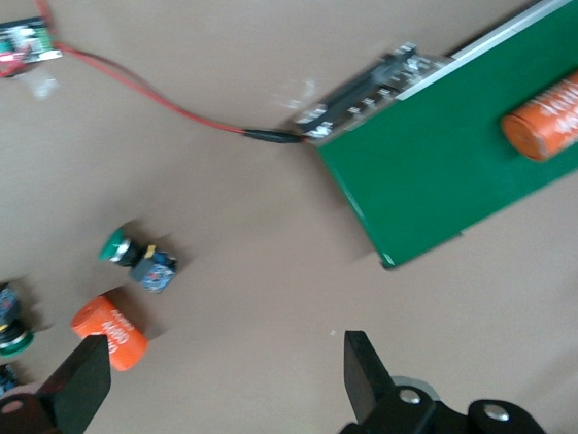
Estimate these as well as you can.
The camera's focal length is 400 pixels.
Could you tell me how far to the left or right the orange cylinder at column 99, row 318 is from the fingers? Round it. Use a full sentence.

The lateral move that lines the hand up with the orange cylinder at column 99, row 318 is 16 cm left.

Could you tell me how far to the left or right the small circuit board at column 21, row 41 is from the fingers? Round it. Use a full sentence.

The lateral move that lines the hand up with the small circuit board at column 21, row 41 is 20 cm left.

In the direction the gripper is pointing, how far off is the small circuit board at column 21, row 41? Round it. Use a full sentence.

Counting only the direction the gripper points, the small circuit board at column 21, row 41 is ahead of the jaw tips by 20 cm.

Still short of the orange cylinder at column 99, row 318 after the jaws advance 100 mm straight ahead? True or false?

true

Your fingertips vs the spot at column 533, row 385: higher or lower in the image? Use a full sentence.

The fingertips are higher in the image.

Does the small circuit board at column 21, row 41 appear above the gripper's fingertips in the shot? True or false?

True.

